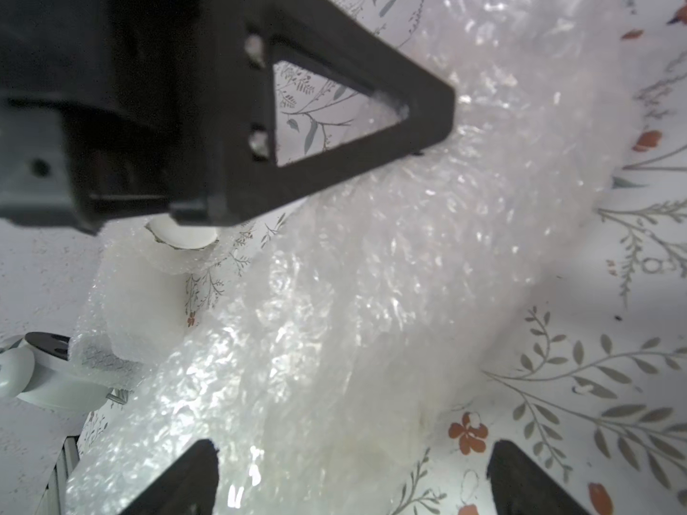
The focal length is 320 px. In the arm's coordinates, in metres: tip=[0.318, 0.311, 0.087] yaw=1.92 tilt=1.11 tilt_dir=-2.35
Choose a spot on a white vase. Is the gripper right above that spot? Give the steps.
White vase: at (186, 238)
Spot straight below the gripper: (460, 461)
Error right in the picture ~ -0.279 m
Error up in the picture ~ 0.207 m
Picture right, in the arm's axes = (cos(yaw), sin(yaw)) = (cos(1.92), sin(1.92)) = (-0.342, 0.940)
Picture up, in the arm's axes = (-sin(yaw), cos(yaw)) = (-0.940, -0.342)
Move = error right * picture right + error up * picture up = -0.279 * (-0.342, 0.940) + 0.207 * (-0.940, -0.342) = (-0.099, -0.333) m
Target = tip + move = (0.318, 0.311) + (-0.099, -0.333) = (0.219, -0.022) m
Distance to move = sqrt((-0.099)**2 + (-0.333)**2) = 0.347 m
Lined up (within 0.02 m)? 0.347 >= 0.02, so no
